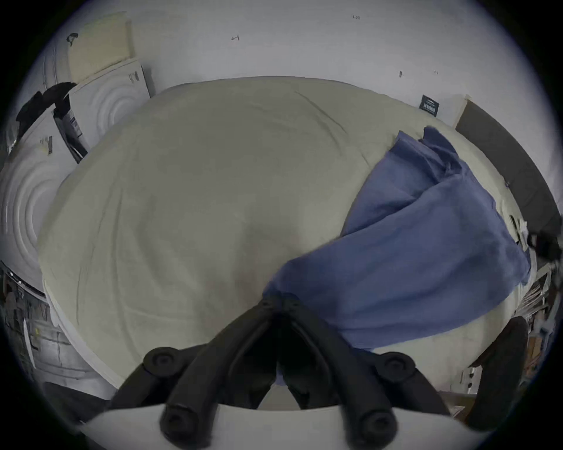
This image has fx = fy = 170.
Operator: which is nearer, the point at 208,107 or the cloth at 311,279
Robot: cloth at 311,279
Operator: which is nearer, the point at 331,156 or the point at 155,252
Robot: point at 155,252
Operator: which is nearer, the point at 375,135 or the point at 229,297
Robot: point at 229,297
